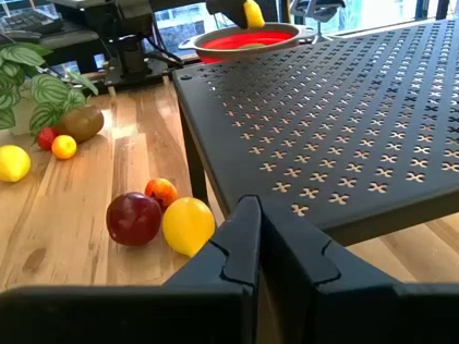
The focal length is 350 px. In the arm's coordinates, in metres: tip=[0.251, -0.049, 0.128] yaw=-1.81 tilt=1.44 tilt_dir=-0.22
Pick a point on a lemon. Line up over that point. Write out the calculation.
Lemon: pixel (10, 162)
Spot straight below the gripper: (268, 246)
Offset right in the picture ≈ -0.309 m
Offset up in the picture ≈ 0.293 m
Picture right, in the arm's axes = (cos(yaw), sin(yaw)) = (cos(-1.81), sin(-1.81)) = (-0.237, -0.972)
Picture up, in the arm's axes = (-sin(yaw), cos(yaw)) = (0.972, -0.237)
Move = offset right × picture right + offset up × picture up = -0.309 × (-0.237, -0.972) + 0.293 × (0.972, -0.237) = (0.358, 0.231) m
Goal = tip + move = (0.251, -0.049) + (0.358, 0.231) = (0.609, 0.182) m
Distance to move = √(0.358² + 0.231²) = 0.426 m
Lined up already (within 0.02 m)? 0.426 ≥ 0.02, so no
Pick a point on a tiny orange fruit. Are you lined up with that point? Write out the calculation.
Tiny orange fruit: pixel (63, 147)
Spot straight below the gripper: (268, 246)
Offset right in the picture ≈ -0.263 m
Offset up in the picture ≈ 0.341 m
Picture right, in the arm's axes = (cos(yaw), sin(yaw)) = (cos(-1.81), sin(-1.81)) = (-0.237, -0.972)
Picture up, in the arm's axes = (-sin(yaw), cos(yaw)) = (0.972, -0.237)
Move = offset right × picture right + offset up × picture up = -0.263 × (-0.237, -0.972) + 0.341 × (0.972, -0.237) = (0.394, 0.175) m
Goal = tip + move = (0.251, -0.049) + (0.394, 0.175) = (0.645, 0.126) m
Distance to move = √(0.394² + 0.175²) = 0.431 m
Lined up (within 0.02 m)? 0.431 ≥ 0.02, so no
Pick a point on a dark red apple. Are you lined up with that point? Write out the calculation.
Dark red apple: pixel (133, 212)
Spot straight below the gripper: (268, 246)
Offset right in the picture ≈ -0.110 m
Offset up in the picture ≈ 0.150 m
Picture right, in the arm's axes = (cos(yaw), sin(yaw)) = (cos(-1.81), sin(-1.81)) = (-0.237, -0.972)
Picture up, in the arm's axes = (-sin(yaw), cos(yaw)) = (0.972, -0.237)
Move = offset right × picture right + offset up × picture up = -0.110 × (-0.237, -0.972) + 0.150 × (0.972, -0.237) = (0.172, 0.071) m
Goal = tip + move = (0.251, -0.049) + (0.172, 0.071) = (0.423, 0.022) m
Distance to move = √(0.172² + 0.071²) = 0.186 m
Lined up (within 0.02 m)? 0.186 ≥ 0.02, so no
